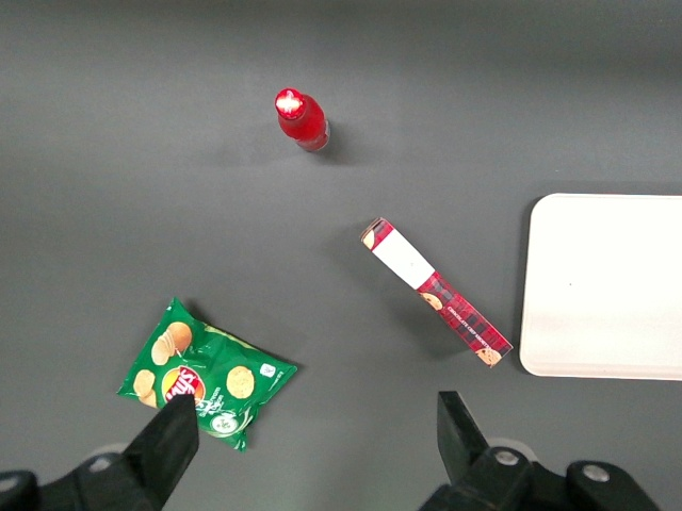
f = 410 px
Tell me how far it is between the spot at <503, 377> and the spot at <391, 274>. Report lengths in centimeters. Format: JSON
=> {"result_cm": 23.1}
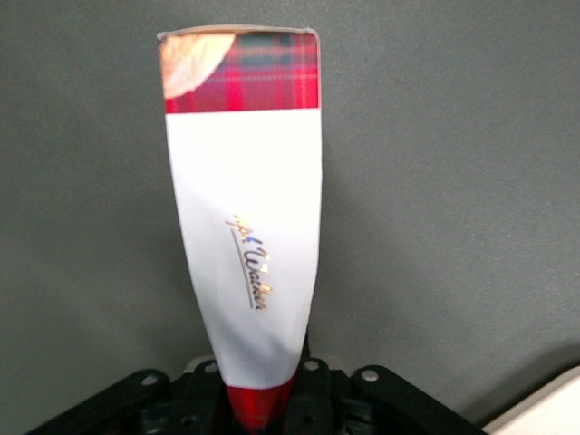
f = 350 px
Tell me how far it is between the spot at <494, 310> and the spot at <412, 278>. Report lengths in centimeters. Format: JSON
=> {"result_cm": 5.0}
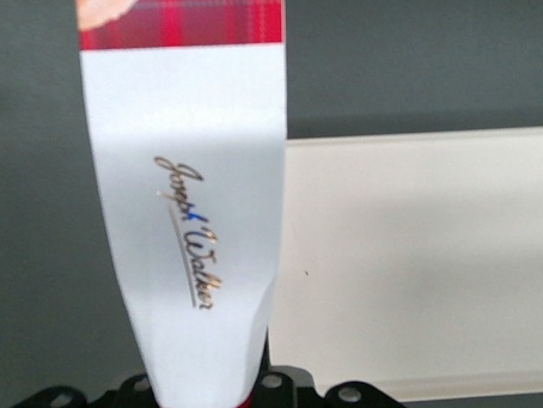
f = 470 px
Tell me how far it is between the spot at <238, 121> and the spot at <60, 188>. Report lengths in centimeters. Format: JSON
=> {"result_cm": 37.1}
